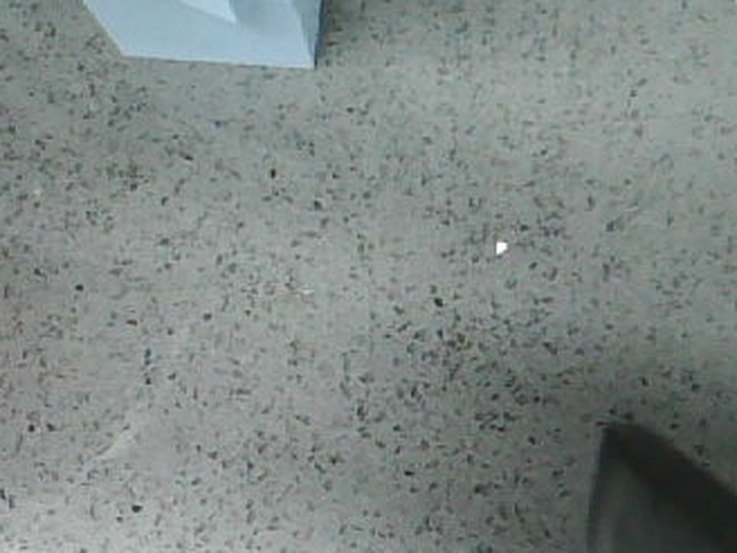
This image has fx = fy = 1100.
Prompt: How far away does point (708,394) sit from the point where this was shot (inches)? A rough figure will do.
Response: 12

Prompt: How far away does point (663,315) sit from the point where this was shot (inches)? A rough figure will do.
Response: 12

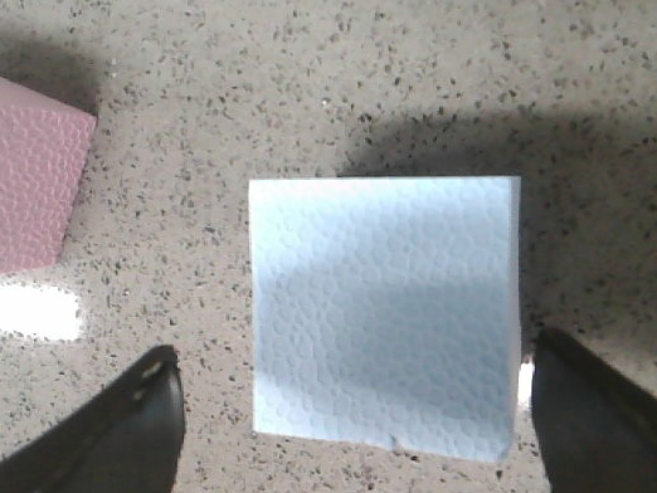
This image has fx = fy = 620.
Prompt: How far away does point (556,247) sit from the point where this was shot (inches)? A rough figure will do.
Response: 7

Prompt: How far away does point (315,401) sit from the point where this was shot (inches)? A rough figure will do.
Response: 6

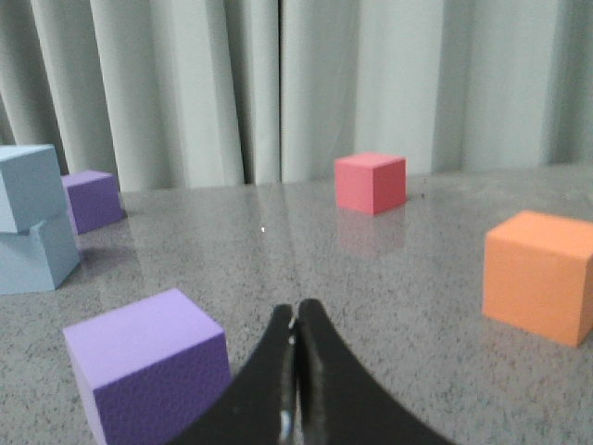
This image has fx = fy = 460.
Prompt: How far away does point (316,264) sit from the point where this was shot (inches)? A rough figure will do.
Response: 17

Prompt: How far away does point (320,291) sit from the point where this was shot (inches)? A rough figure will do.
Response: 15

